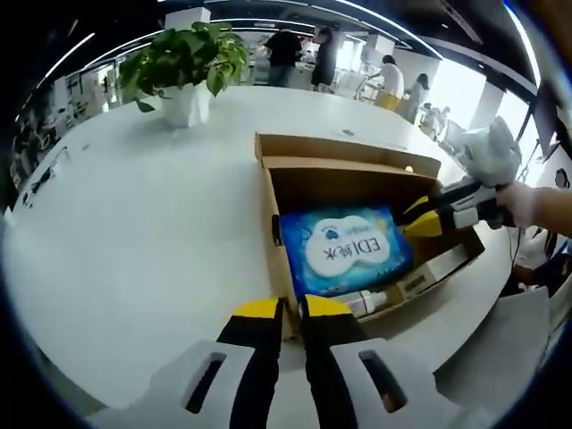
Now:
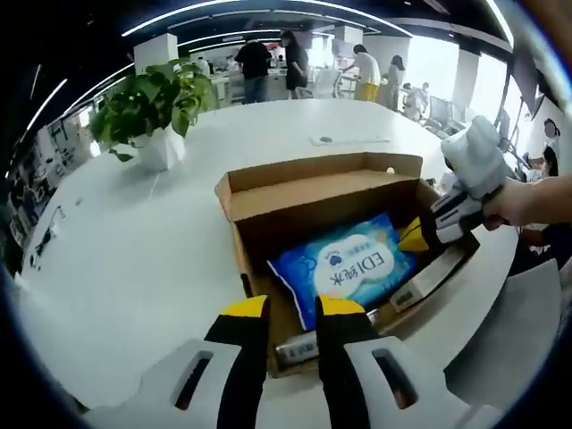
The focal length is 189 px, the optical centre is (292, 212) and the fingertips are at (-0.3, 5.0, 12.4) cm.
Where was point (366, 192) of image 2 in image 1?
[390, 176]
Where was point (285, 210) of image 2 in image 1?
[317, 170]
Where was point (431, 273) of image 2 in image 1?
[439, 263]
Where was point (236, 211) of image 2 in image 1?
[269, 162]
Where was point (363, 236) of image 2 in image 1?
[363, 219]
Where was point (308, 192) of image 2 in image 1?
[336, 165]
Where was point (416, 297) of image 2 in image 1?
[429, 281]
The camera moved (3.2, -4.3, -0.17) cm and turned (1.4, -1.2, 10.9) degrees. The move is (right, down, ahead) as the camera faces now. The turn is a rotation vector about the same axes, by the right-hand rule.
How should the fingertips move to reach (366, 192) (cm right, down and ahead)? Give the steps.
Same point in image 1: (390, 176)
Lens distortion: too large to triangulate
Estimated depth ≈ 23.5 cm
Right of the camera ≈ 9.8 cm
Down from the camera ≈ -2.7 cm
From the fingertips = (right, down, depth) − fingertips = (9.8, -2.7, 23.5) − (-0.3, 5.0, 12.4) = (10.1, -7.7, 11.1) cm
Between the fingers? no
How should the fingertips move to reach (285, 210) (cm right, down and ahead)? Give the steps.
Same point in image 1: (317, 170)
Lens distortion: small
Without the rotation = (317, 170) rotated by (-1.4, 1.2, -10.9) degrees = (313, 170)
Parallax in y = 170 − 210 = -40 px
Pixels from centre = 170 − 212 = -42 px
Depth = (focal length × move down − pixels from centre × move ahead) / parallax = (189 × (-4.3) − (-42) × (-0.17)) / (-40) = (-812.7 − 7.14) / (-40) = -819.84 / (-40) = 20.5 cm
Right of the camera = (x − centre x) × depth / focal length = (285 − 292) × 20.5 / 189 = -0.8 cm
Down from the camera = (y − centre y) × depth / focal length = (210 − 212) × 20.5 / 189 = -0.2 cm
From the fingertips = (right, down, depth) − fingertips = (-0.8, -0.2, 20.5) − (-0.3, 5.0, 12.4) = (-0.5, -5.2, 8.1) cm
Between the fingers? no
